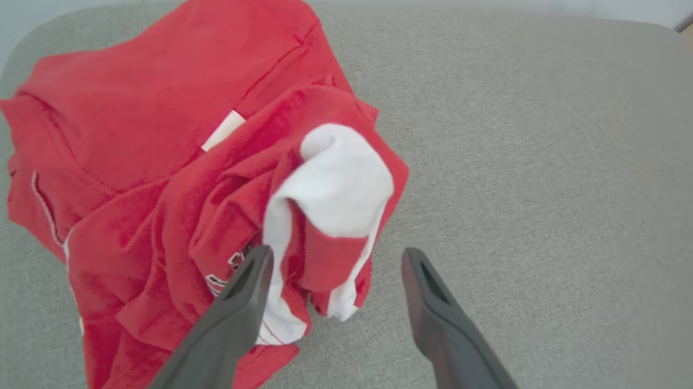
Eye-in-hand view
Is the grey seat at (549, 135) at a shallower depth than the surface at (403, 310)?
no
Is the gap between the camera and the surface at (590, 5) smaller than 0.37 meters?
no
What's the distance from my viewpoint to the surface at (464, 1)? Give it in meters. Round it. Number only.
0.52
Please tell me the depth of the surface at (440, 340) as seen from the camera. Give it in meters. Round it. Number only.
0.07
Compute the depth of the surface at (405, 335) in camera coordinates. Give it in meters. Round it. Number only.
0.21
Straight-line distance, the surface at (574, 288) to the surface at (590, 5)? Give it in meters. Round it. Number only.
0.54
